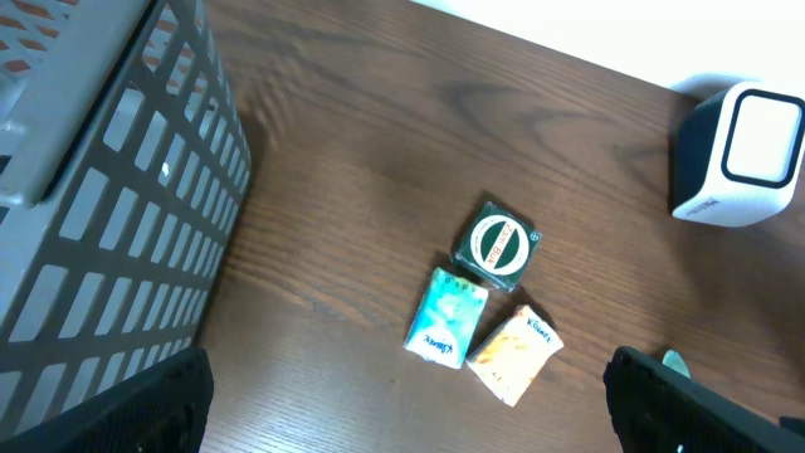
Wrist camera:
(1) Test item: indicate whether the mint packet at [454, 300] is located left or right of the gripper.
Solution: right
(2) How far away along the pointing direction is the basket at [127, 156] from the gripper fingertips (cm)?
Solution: about 9cm
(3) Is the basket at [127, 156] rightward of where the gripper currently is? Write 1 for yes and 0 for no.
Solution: 0
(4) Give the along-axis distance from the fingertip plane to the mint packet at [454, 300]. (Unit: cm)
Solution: about 22cm
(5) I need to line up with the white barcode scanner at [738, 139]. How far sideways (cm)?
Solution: right: 31cm
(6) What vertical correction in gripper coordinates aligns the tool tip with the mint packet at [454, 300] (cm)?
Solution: down: 14cm
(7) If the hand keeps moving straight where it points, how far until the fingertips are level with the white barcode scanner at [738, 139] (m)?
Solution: about 0.30m
